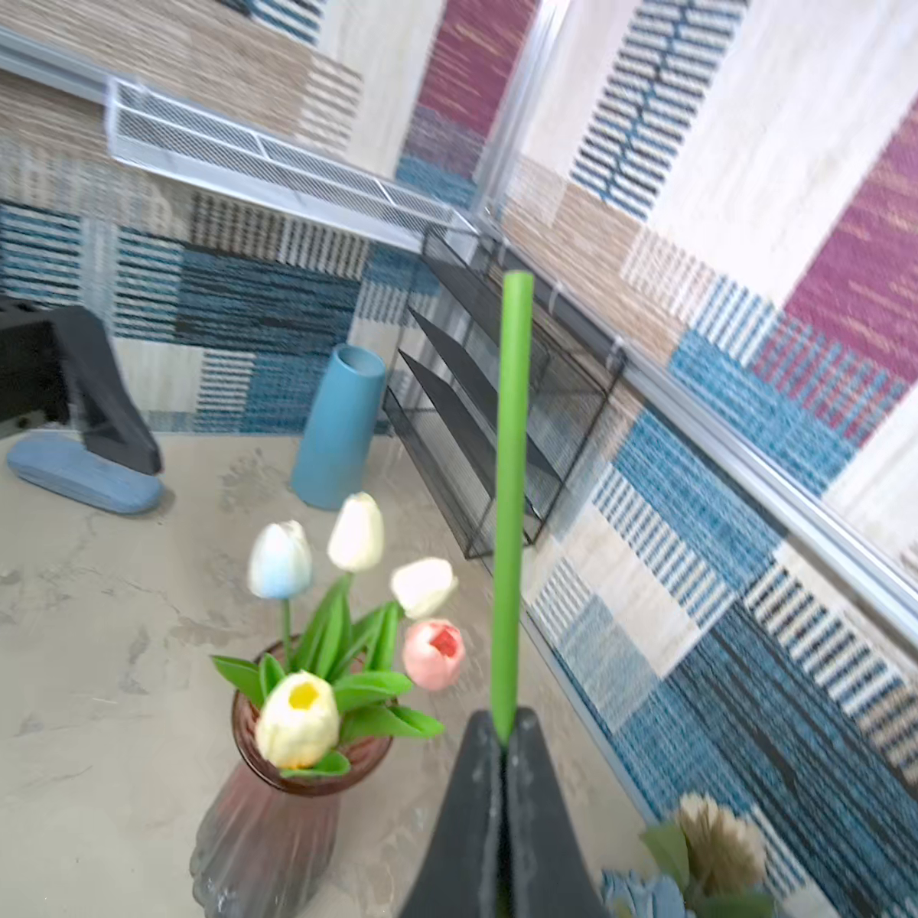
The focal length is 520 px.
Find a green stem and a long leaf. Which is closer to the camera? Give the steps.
Green stem: pixel (516, 281), depth: about 7.3 cm
Long leaf: pixel (241, 671), depth: about 29.4 cm
Compare the depths: 7.3 < 29.4
Answer: green stem
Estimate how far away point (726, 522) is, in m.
0.571
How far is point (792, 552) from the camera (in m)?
0.518
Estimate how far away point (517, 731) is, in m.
0.087
